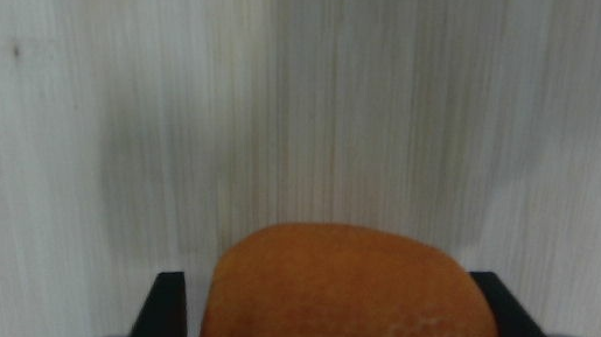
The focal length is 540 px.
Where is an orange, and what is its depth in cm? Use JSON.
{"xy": [313, 301], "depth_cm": 11.0}
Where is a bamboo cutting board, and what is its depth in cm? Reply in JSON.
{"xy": [128, 100], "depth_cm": 14.8}
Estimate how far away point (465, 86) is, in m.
0.156
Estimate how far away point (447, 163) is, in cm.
16.2
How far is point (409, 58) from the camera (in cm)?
15.2
